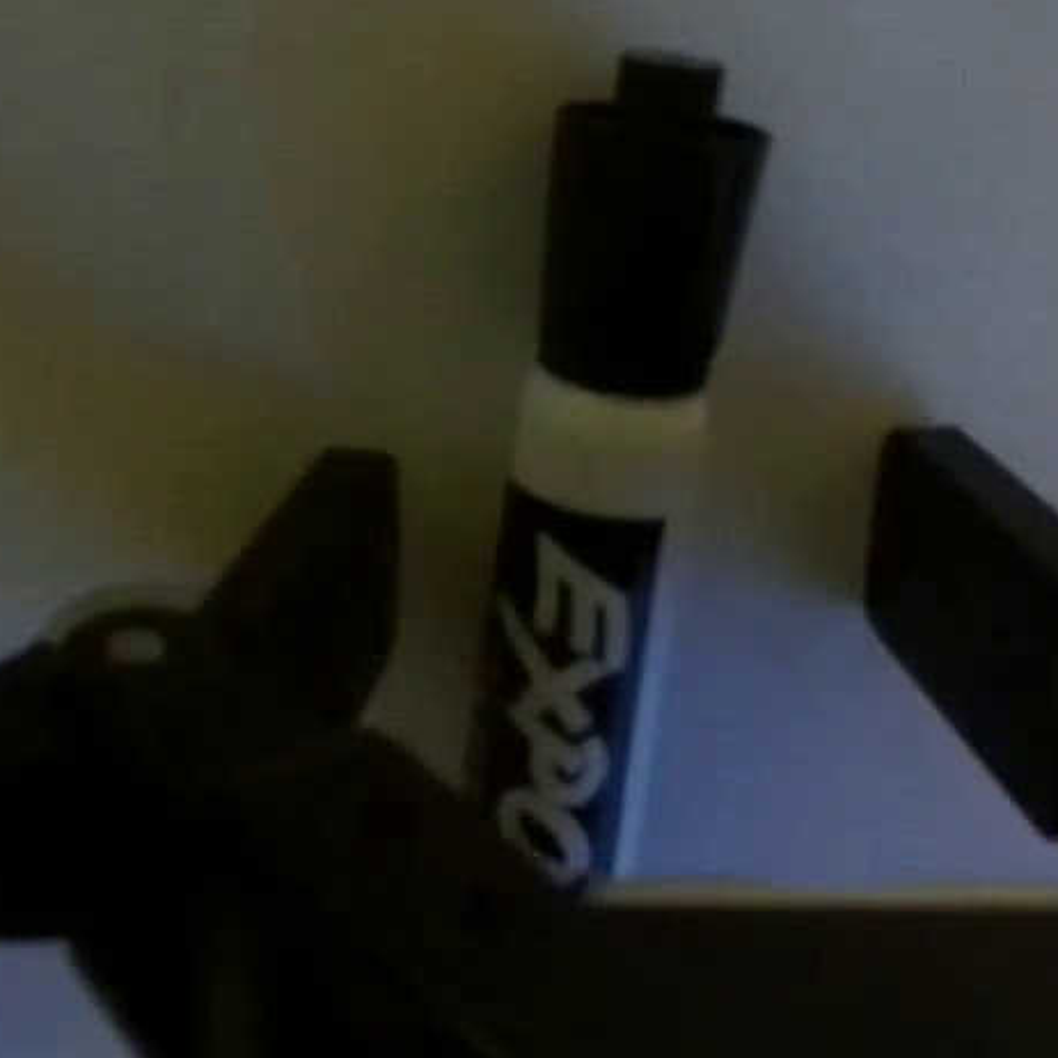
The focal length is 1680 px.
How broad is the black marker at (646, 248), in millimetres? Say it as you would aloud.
sixteen millimetres
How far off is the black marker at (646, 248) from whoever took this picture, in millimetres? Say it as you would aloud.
one hundred thirty-nine millimetres
